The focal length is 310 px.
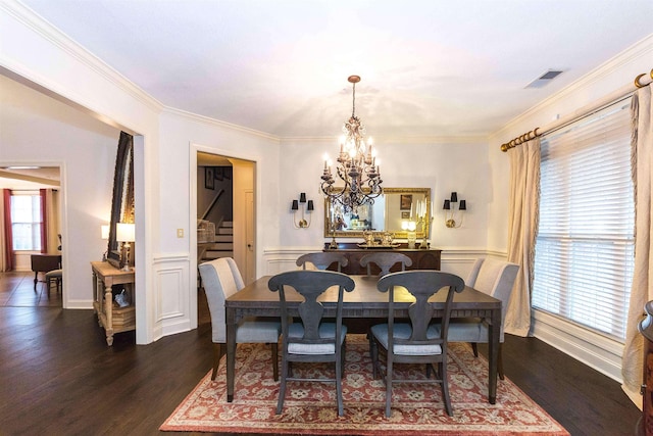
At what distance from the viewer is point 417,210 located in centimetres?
455

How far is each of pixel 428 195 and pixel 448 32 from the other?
8.97 feet

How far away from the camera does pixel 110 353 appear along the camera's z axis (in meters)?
2.97

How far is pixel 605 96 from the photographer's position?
2.49 m

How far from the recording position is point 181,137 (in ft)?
11.9

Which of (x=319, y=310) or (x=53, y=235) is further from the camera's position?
(x=53, y=235)

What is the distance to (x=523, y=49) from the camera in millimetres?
2270

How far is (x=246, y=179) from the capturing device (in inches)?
225

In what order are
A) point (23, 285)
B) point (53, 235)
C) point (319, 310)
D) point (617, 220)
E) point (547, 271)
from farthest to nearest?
point (53, 235) → point (23, 285) → point (547, 271) → point (617, 220) → point (319, 310)

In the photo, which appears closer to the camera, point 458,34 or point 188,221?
point 458,34

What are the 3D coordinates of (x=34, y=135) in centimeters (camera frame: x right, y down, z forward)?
(-423, -119, 441)

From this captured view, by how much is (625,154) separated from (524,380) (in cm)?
201

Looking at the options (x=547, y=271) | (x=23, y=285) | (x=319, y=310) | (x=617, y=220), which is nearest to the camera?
(x=319, y=310)

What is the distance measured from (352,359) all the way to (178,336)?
6.58ft

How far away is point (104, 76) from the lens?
2.59m

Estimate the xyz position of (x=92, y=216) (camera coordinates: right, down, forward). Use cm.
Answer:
(-342, -1, 446)

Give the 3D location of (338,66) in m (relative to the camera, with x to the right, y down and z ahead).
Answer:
(0.10, -1.24, 2.50)

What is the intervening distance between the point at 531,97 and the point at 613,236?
1548 millimetres

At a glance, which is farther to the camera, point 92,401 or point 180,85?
point 180,85

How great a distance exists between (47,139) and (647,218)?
6.82 metres

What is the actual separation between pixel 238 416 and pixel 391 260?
73.6 inches

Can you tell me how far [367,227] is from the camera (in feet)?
15.0

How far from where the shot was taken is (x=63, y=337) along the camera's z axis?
3.36 meters
